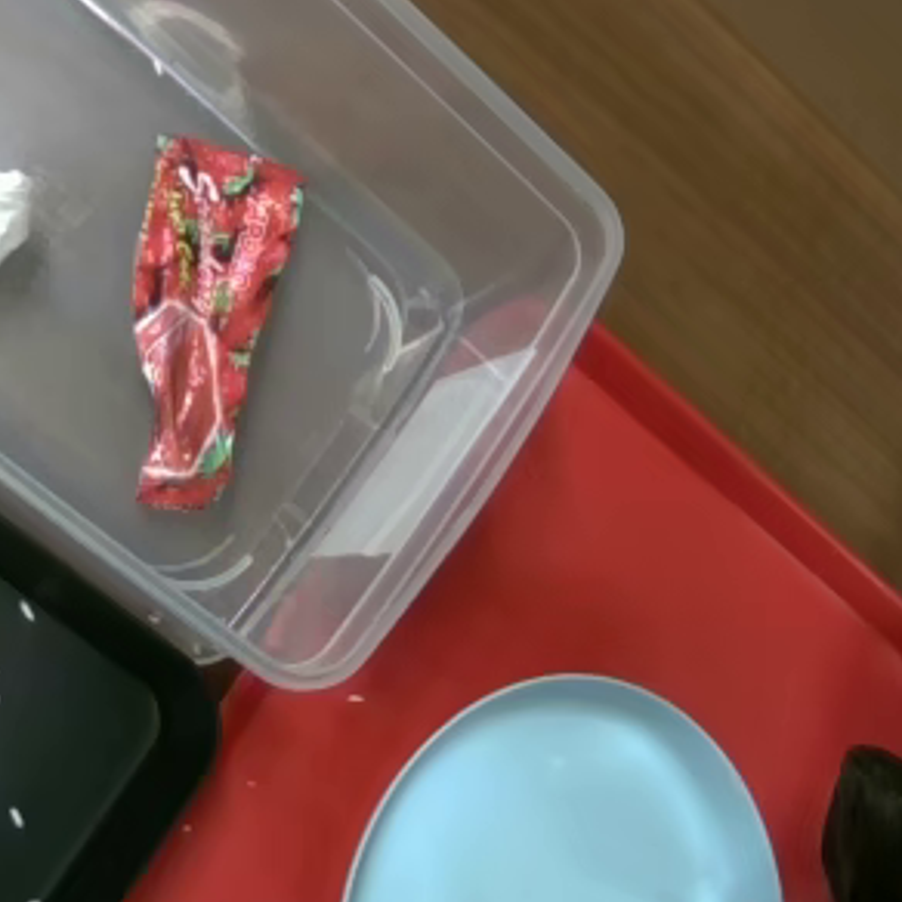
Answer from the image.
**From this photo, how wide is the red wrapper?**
1.7 inches.

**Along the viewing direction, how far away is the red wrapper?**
14.3 inches.

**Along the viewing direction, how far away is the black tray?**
12.5 inches.

